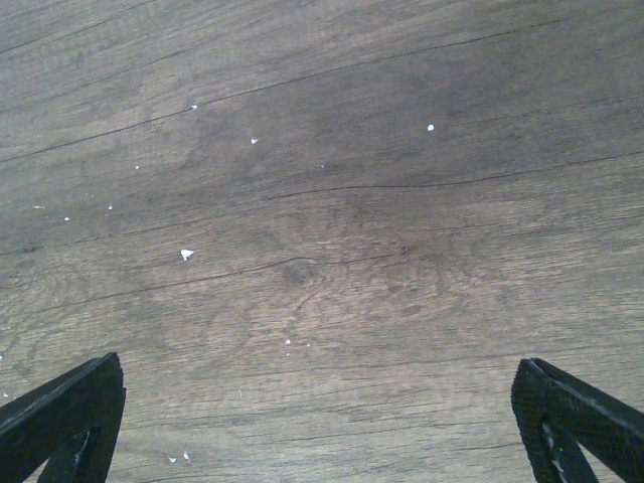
(1) How far from the camera would you say the spot at column 590, row 303 is?
[A] 8.3 in
[B] 16.5 in
Solution: [A] 8.3 in
(2) Give an estimate of the distance between the spot at column 309, row 414 and the spot at column 488, row 127.
[A] 13.5 in
[B] 7.9 in
Solution: [B] 7.9 in
(3) In this picture, how far from the camera is the spot at column 16, row 243?
[A] 10.7 in
[B] 2.8 in
[C] 5.4 in
Solution: [A] 10.7 in
(4) What's the camera's distance to the spot at column 309, row 414?
[A] 13.7 in
[B] 3.4 in
[C] 5.4 in
[D] 8.6 in
Solution: [D] 8.6 in
(5) What's the distance from my viewpoint to the spot at column 253, row 308?
[A] 9.3 in
[B] 16.4 in
Solution: [A] 9.3 in
(6) Is it more than 6.6 in from the camera to the spot at column 552, row 422?
[A] Yes
[B] No
Solution: [B] No
